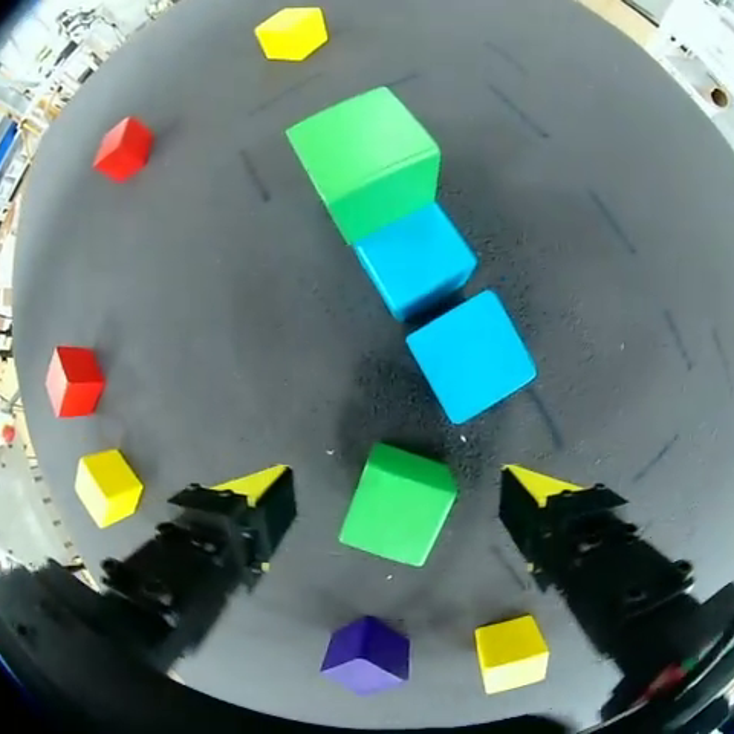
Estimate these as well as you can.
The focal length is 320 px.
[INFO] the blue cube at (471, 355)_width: 1.1 in
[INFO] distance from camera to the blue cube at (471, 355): 3.6 in
